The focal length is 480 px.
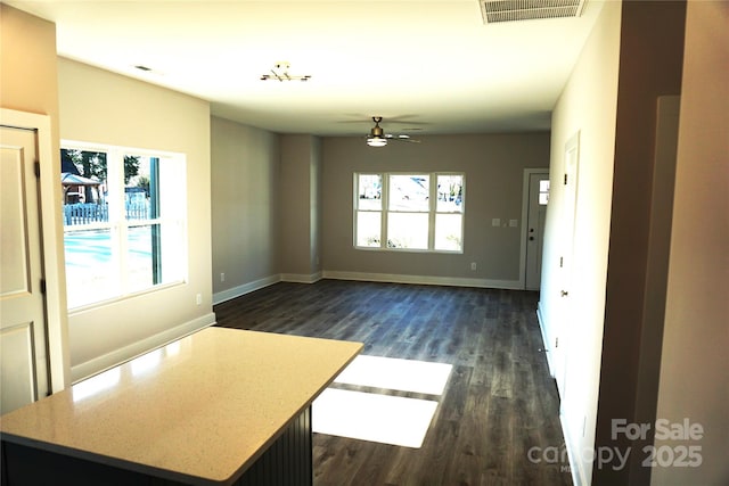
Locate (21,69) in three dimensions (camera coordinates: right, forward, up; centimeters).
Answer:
(-212, 296, 107)

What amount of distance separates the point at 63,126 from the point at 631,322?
162 inches

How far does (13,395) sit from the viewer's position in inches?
117

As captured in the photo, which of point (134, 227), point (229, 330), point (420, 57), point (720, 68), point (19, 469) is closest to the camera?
point (19, 469)

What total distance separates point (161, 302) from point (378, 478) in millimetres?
3155

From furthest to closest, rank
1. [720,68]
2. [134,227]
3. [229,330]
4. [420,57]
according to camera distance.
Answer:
[134,227], [420,57], [229,330], [720,68]

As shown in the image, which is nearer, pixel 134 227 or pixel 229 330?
pixel 229 330

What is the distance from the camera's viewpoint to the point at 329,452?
2.99 meters

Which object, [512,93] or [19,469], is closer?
[19,469]

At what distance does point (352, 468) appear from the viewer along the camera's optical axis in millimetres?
2814

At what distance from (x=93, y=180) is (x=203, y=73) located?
1.37 m

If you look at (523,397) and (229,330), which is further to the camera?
(523,397)

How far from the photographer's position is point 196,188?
535cm

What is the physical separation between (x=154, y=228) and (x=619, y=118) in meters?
4.41

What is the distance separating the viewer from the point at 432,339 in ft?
17.5

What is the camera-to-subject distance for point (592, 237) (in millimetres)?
2617

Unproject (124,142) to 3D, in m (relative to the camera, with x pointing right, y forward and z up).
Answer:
(-2.17, 4.36, 0.91)

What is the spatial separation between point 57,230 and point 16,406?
1.13 metres

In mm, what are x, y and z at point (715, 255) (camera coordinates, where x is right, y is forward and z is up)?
(1429, 1956, -51)

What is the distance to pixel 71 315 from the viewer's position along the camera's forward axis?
388 centimetres

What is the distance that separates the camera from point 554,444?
3100 millimetres

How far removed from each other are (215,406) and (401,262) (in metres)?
7.27

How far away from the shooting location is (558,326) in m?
4.07
